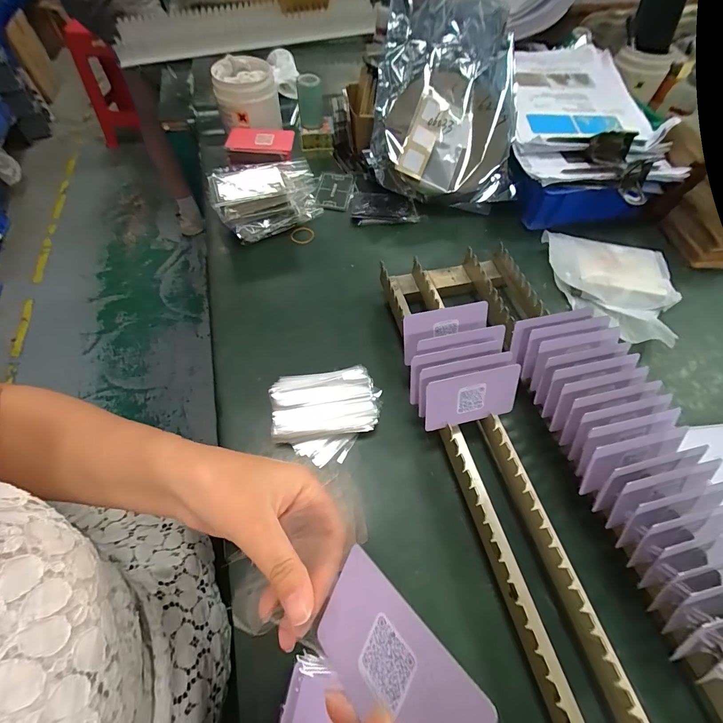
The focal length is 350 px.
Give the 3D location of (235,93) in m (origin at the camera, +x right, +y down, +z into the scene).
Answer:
(-0.182, -0.387, 0.504)

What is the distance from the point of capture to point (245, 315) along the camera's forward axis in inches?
16.48

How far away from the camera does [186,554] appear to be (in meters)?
0.365

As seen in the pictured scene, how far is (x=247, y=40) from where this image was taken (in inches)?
28.55

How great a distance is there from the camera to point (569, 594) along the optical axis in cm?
25.2

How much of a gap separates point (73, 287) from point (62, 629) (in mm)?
1645

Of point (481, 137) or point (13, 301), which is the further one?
point (13, 301)

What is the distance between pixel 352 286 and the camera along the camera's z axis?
1.456 feet

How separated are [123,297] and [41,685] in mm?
1508

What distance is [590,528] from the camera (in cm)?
31.3

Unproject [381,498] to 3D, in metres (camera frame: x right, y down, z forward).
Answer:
(0.019, 0.130, 0.331)

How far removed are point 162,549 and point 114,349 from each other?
110.5cm

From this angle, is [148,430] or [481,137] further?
[481,137]

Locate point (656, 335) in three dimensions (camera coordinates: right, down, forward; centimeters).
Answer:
(32.7, -2.9, 38.7)

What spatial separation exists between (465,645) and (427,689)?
0.165 meters

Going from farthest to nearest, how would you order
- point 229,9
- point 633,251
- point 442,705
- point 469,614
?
point 229,9 → point 633,251 → point 469,614 → point 442,705

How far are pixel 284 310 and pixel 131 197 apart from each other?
5.865 ft

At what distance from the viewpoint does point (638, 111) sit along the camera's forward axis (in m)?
0.544

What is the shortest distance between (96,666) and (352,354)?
0.304m

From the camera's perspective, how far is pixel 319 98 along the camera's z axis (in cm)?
63.4

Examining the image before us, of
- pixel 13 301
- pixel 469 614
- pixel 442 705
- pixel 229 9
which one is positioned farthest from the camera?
pixel 13 301

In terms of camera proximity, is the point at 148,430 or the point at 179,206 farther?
the point at 179,206

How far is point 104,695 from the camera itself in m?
0.189
